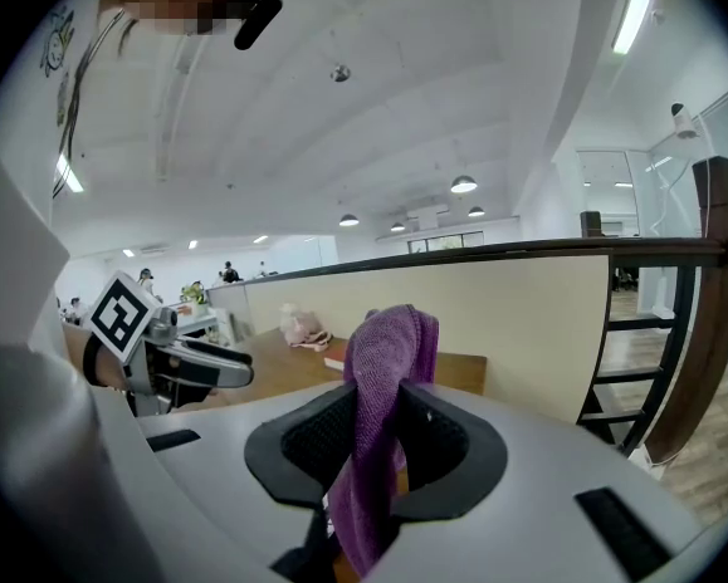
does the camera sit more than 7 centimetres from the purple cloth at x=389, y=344 Yes.
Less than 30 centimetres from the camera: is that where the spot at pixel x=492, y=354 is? No.
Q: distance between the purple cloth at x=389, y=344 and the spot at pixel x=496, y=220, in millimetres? Approx. 6282 millimetres.
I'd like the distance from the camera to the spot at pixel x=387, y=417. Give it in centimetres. Approx. 9.3 centimetres.
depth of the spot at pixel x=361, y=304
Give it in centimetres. Approx. 64.4 centimetres.
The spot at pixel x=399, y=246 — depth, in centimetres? Approx. 643.5 centimetres.
